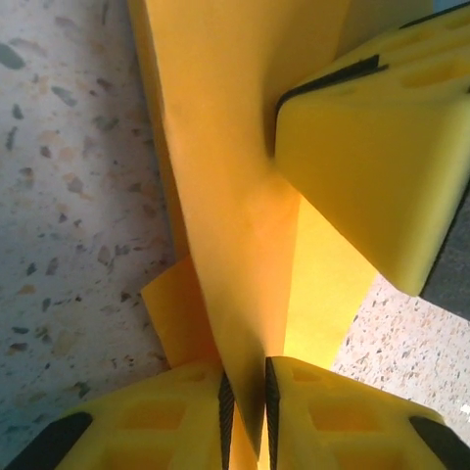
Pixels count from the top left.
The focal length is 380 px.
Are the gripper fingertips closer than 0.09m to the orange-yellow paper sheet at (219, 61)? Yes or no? yes
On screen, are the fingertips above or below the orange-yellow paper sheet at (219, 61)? below
